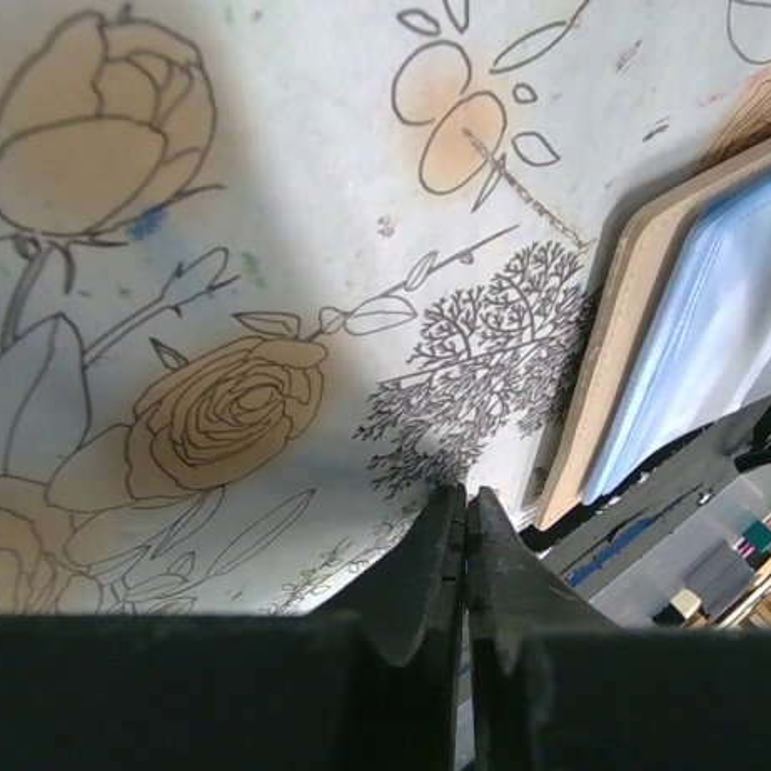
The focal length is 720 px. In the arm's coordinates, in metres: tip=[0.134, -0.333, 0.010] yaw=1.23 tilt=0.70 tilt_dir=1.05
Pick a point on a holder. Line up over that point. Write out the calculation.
Holder: pixel (671, 317)
Where the gripper would land: (455, 491)
Error right in the image ≈ 0.046 m
Error up in the image ≈ 0.029 m
Image right, in the arm's axes = (cos(yaw), sin(yaw)) = (cos(1.23), sin(1.23)) = (0.334, 0.942)
Image up, in the arm's axes = (-sin(yaw), cos(yaw)) = (-0.942, 0.334)
Move = error right · image right + error up · image up = 0.046 · (0.334, 0.942) + 0.029 · (-0.942, 0.334) = (-0.012, 0.053) m
New position = tip + move = (0.134, -0.333) + (-0.012, 0.053) = (0.122, -0.280) m
Distance to move = √((-0.012)² + 0.053²) = 0.054 m
Lined up already (within 0.02 m)? 0.054 ≥ 0.02, so no
